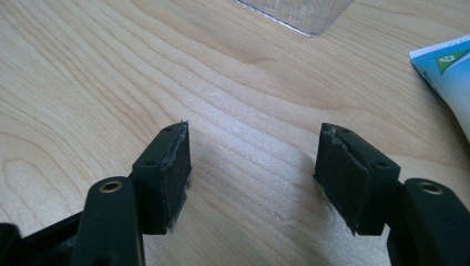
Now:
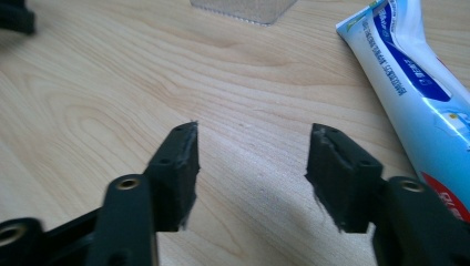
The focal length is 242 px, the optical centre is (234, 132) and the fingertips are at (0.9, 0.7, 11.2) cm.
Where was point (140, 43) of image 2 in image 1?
[120, 34]
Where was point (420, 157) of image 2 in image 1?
out of view
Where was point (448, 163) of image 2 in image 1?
out of view
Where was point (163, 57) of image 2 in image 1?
[154, 64]
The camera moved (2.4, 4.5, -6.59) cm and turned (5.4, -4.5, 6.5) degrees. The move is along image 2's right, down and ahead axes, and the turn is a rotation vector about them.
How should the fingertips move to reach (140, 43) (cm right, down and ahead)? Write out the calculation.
In image 1: (120, 34)
Lens distortion: small
With the camera's turn undone = (120, 34) rotated by (-5.4, 4.5, -6.5) degrees = (137, 74)
Shift in y = 74 - 43 = 31 px
Pixels from centre = 74 - 132 = -58 px
Depth = (focal length * move down - pixels from centre * move ahead) / shift = (242 * 4.5 - (-58) * (-6.59)) / 31 = (1089 - 382.22) / 31 = 706.78 / 31 = 22.8 cm
Right of the camera: about -9.0 cm
Down from the camera: about -8.5 cm
Offset = (right, down, depth) - fingertips = (-9.0, -8.5, 22.8) - (0.9, 0.7, 11.2) = (-9.9, -9.2, 11.6) cm
Between the fingers? no
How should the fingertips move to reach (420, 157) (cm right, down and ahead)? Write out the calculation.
In image 1: out of view, so can't triangulate
Depth by eye: about 11.0 cm
Right of the camera: about 8.6 cm
Down from the camera: about 1.2 cm
Offset = (right, down, depth) - fingertips = (8.6, 1.2, 11.0) - (0.9, 0.7, 11.2) = (7.7, 0.5, -0.2) cm
Between the fingers? no
